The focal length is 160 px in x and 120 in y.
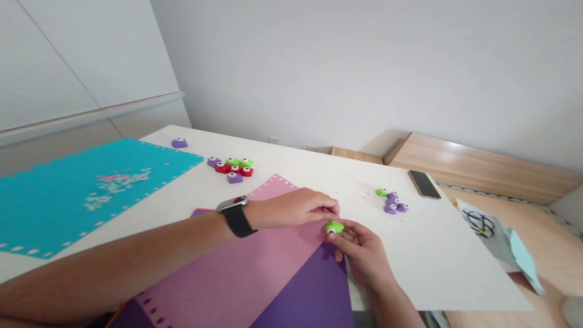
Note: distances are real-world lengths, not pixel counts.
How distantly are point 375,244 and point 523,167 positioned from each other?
1701 millimetres

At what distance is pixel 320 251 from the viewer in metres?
0.314

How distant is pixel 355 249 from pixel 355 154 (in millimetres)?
982

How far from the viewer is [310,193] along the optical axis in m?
0.278

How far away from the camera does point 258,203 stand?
26.4 centimetres

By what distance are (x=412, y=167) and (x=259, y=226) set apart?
1.155 meters

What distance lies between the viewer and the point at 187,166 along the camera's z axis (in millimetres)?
476

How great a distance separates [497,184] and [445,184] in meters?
0.466

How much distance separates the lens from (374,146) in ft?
3.630

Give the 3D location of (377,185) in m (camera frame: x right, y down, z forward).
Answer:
(0.291, 0.099, 0.503)

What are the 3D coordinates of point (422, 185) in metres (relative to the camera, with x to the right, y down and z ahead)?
(0.488, 0.107, 0.518)

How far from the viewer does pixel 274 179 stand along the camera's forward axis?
0.408 m

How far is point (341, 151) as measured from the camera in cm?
112.8

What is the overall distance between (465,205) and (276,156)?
1.102m

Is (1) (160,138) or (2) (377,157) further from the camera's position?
(2) (377,157)

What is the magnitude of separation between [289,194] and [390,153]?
3.554 ft

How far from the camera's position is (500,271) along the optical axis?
289 mm

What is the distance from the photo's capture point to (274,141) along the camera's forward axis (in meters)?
1.262

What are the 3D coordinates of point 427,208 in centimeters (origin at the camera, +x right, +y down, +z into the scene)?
(42.2, 18.4, 42.6)
